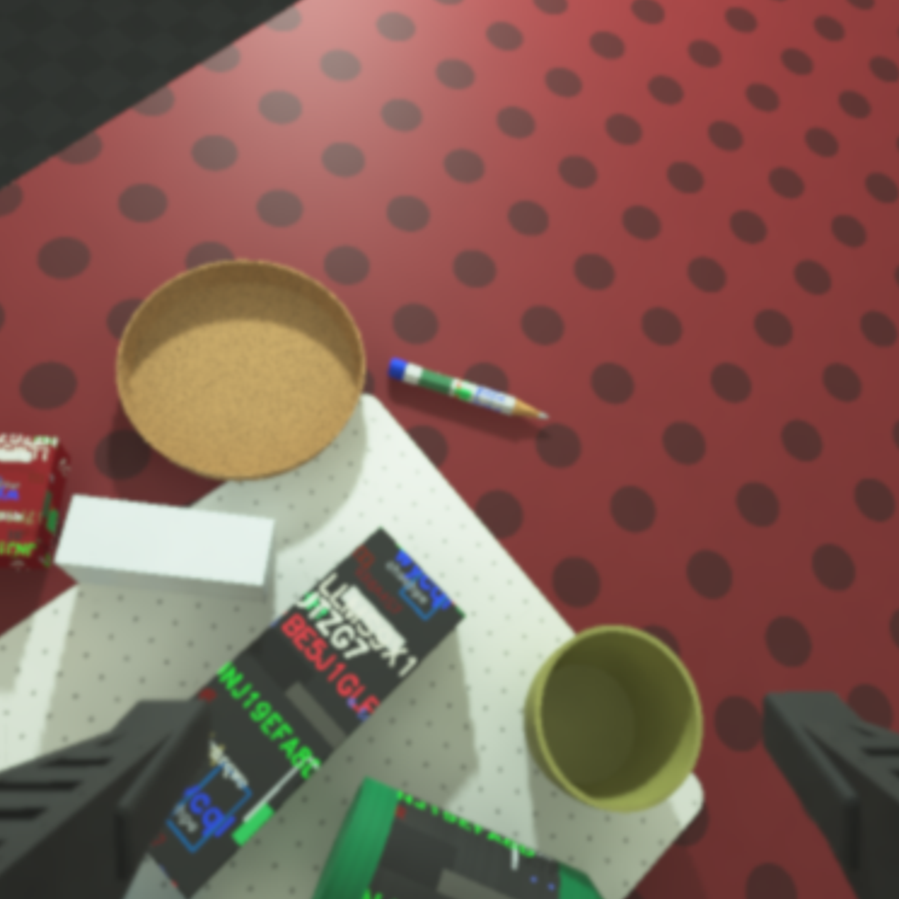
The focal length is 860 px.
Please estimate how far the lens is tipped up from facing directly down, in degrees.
22
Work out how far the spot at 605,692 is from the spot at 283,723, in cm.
15.7
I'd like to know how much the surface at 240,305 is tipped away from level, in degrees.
0
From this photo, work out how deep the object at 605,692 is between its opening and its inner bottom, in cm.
5.6
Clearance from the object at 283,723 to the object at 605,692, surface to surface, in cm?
4.1
